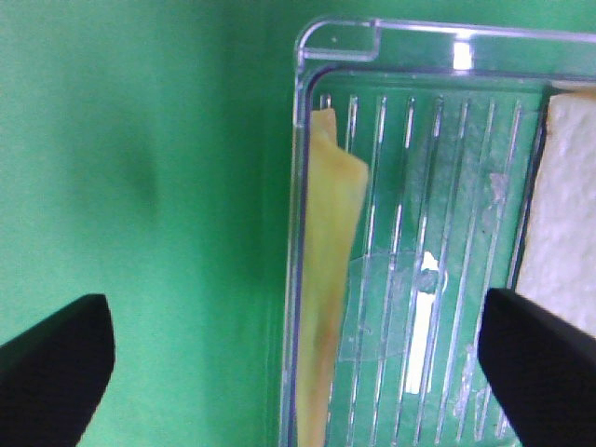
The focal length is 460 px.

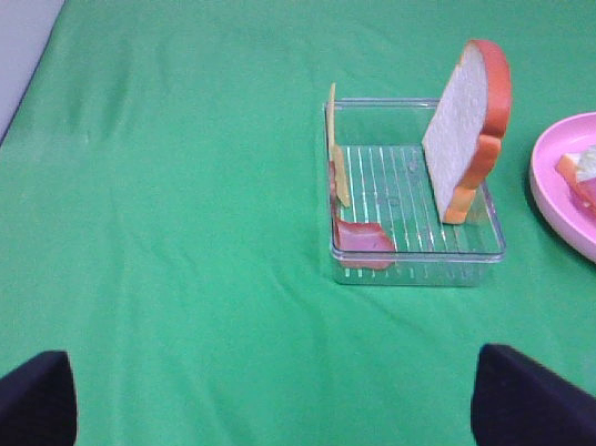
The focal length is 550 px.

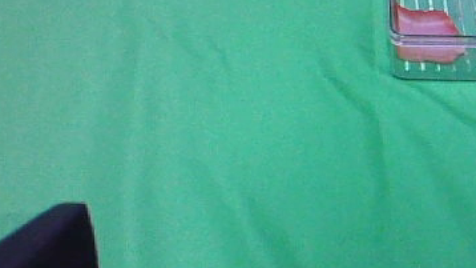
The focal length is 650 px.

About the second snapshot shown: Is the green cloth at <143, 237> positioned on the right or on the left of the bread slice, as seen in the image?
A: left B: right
A
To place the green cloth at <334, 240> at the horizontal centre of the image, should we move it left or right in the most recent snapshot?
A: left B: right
A
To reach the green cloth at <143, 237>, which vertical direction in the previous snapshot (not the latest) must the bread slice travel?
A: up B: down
B
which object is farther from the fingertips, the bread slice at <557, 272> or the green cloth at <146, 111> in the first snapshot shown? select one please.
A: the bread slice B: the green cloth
A
